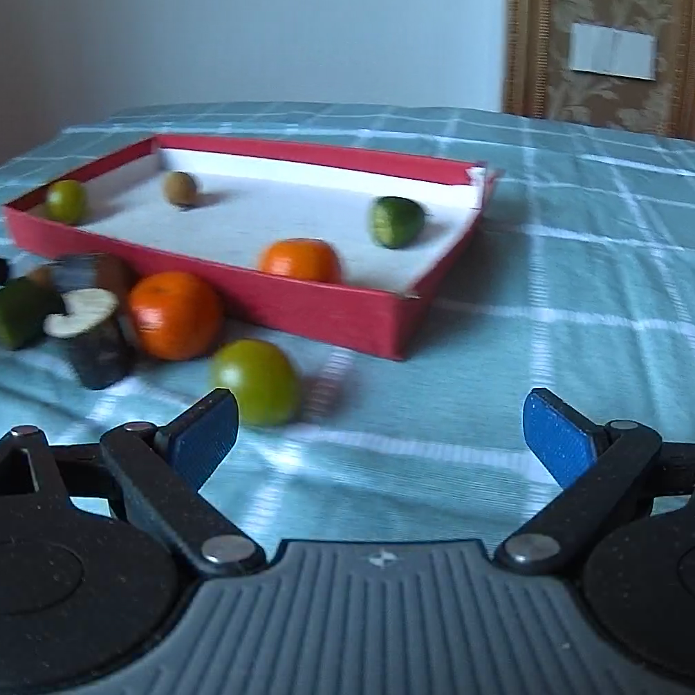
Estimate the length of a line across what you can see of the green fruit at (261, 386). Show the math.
True size: about 3.7 cm
Edge pixels: (227, 345), (290, 419)
Size in pixels = sqrt((290 - 227)^2 + (419 - 345)^2) = 97 px
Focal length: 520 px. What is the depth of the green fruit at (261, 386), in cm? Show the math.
Distance from the camera = focal length * true size / size in pixels = 520 * 3.7 / 97 = 19.8 cm
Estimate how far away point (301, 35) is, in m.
0.884
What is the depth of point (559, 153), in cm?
52.5
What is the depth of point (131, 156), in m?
0.432
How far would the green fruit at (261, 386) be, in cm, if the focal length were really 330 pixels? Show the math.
Distance from the camera = focal length * true size / size in pixels = 330 * 3.7 / 97 = 12.6 cm
